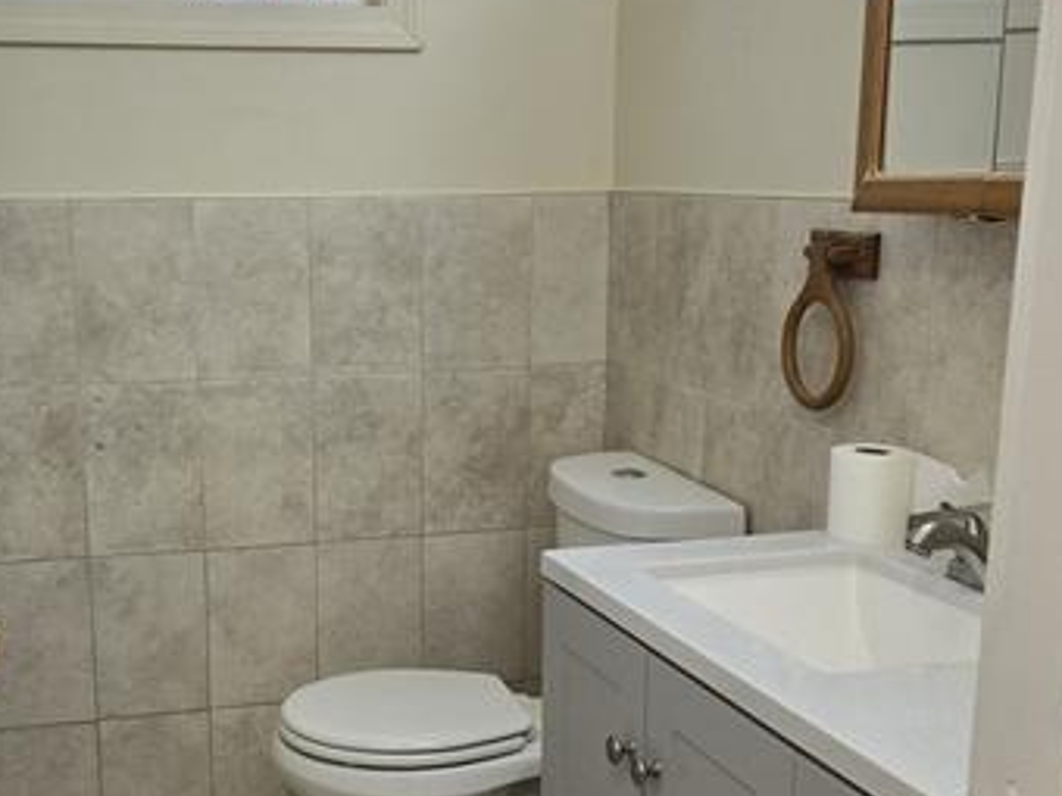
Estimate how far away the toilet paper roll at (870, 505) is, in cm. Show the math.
Opposite edges: (870, 443), (870, 551)
Physical span ≈ 14.0 cm
Span in pixels = 551 − 443 = 108 px
Focal length ≈ 1530 px
Distance = focal length × physical span ÷ span in pixels = 1530 × 14.0 ÷ 108 = 198.3 cm
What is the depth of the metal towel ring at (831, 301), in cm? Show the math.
Opposite edges: (848, 228), (803, 411)
Physical span ≈ 25.9 cm
Span in pixels = √((848 − 803)² + (411 − 228)²) = 188 px
Distance = focal length × physical span ÷ span in pixels = 1530 × 25.9 ÷ 188 = 210.8 cm
